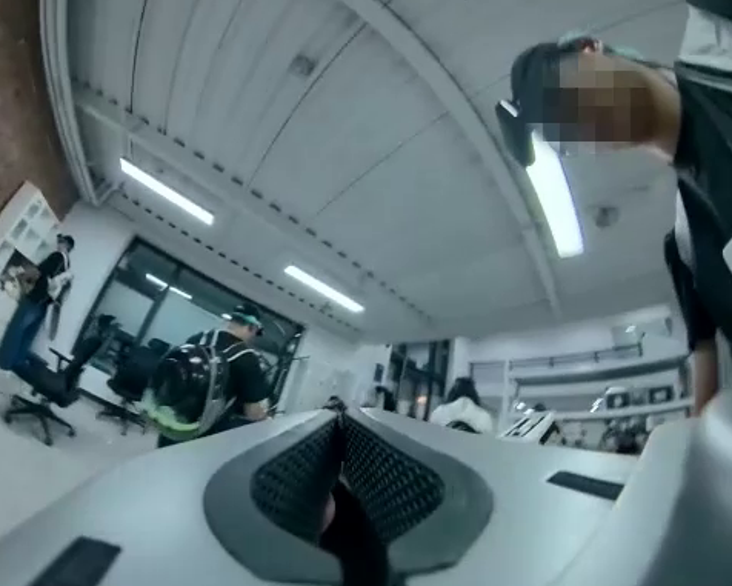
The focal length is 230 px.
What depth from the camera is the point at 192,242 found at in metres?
3.252

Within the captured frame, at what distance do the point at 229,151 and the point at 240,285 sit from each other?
245.4cm

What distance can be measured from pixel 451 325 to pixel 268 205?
3.281 metres

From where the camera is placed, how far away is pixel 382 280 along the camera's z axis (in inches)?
128.52

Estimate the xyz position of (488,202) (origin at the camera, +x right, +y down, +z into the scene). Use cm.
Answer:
(106.3, -77.4, 185.1)

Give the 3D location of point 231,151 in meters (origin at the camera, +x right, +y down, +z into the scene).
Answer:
(-1.233, -1.346, 1.774)

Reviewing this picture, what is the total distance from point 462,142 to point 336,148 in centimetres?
95.7

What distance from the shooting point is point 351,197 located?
2.110m

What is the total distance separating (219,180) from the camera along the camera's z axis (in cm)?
197.8

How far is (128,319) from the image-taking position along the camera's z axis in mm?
2486

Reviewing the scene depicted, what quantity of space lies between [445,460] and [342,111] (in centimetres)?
190.9

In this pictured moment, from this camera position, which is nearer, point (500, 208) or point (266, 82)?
point (266, 82)

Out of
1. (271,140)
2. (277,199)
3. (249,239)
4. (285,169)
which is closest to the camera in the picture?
(271,140)

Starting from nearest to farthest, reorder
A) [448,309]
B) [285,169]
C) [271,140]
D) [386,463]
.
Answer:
[386,463]
[271,140]
[285,169]
[448,309]

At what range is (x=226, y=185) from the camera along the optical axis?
203.4 cm

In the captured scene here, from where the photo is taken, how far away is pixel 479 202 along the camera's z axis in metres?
1.873

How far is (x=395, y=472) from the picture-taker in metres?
0.074

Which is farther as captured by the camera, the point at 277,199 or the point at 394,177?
the point at 277,199

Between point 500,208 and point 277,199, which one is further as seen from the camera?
point 277,199

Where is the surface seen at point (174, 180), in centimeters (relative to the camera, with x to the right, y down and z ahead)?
(-221.6, -134.5, 205.4)

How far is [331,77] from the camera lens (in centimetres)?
119.8

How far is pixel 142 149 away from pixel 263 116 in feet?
5.379

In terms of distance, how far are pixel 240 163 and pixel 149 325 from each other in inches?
113.86
